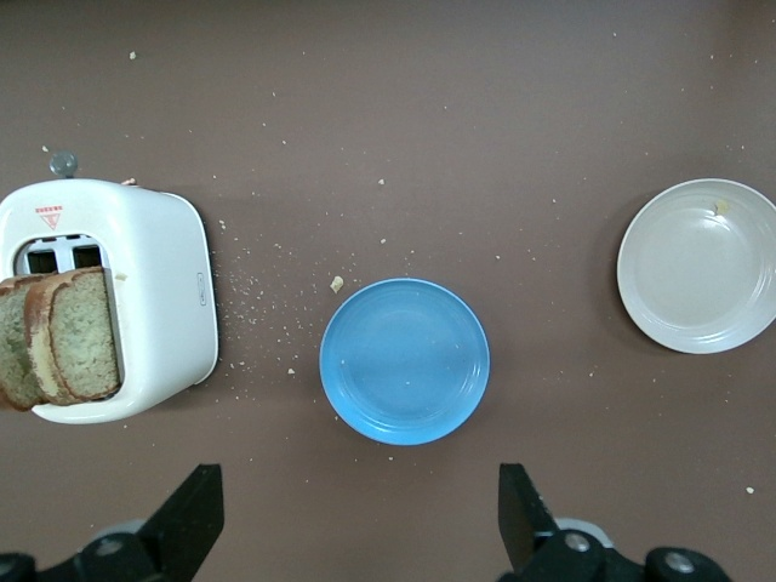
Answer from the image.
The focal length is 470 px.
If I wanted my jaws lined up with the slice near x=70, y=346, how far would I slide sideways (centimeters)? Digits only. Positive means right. -24
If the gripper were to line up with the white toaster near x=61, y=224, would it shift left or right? left
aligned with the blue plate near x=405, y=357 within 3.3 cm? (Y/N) N
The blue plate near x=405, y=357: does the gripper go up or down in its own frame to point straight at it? down
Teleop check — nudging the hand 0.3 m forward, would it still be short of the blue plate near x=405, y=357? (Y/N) Y
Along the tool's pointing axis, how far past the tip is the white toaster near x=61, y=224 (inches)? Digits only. 10
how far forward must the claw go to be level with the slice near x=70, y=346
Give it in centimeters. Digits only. 21
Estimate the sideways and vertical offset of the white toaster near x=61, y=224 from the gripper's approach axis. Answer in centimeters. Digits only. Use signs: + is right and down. -28, -10
